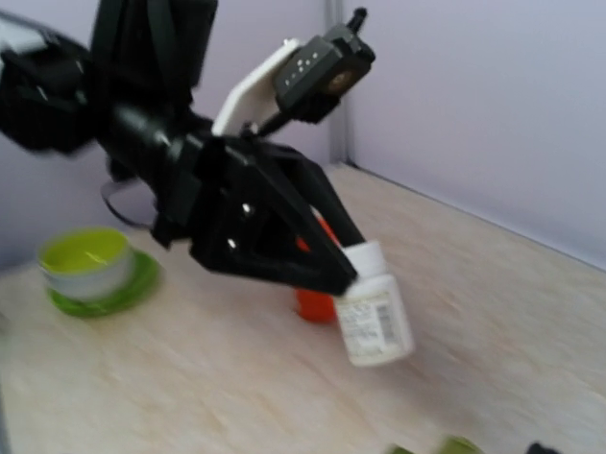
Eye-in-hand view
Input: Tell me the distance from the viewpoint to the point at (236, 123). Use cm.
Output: 26.4 centimetres
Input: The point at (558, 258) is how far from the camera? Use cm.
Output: 63.5 centimetres
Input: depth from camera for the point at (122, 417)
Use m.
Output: 0.432 metres
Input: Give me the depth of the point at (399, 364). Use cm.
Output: 48.0 centimetres
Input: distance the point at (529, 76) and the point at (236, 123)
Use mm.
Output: 549 millimetres
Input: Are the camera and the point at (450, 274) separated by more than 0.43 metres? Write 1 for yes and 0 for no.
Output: 1
